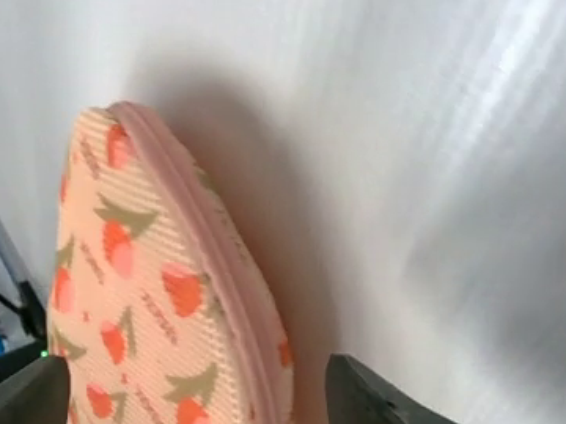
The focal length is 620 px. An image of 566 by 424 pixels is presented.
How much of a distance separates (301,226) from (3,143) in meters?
0.41

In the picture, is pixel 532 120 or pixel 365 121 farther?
pixel 365 121

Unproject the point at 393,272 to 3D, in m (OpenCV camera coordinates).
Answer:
(0.029, 0.016, 0.165)

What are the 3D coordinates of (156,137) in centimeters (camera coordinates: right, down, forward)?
(-4.1, -2.4, 19.9)

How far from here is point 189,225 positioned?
0.606 feet

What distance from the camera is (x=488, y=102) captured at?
0.13 meters

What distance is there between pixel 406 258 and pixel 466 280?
0.72 inches

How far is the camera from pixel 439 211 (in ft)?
0.48

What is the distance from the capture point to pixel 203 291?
0.598 feet

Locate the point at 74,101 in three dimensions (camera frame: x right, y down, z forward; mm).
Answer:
(-114, -60, 333)

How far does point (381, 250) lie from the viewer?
0.17 meters

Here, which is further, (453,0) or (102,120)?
(102,120)

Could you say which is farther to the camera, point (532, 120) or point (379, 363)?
point (379, 363)

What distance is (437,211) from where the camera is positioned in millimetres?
147

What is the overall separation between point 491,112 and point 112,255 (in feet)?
0.48

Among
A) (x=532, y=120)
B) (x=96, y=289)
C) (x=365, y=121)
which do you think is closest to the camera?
(x=532, y=120)

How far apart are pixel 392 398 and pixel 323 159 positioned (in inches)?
3.22

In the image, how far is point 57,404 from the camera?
0.410 feet

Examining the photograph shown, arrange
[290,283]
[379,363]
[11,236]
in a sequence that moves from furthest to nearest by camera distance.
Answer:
[11,236]
[290,283]
[379,363]

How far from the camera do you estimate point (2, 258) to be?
0.68 m

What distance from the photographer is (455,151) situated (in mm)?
139

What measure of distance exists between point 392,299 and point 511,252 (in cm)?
4.2

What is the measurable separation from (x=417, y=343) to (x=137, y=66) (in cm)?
16.3
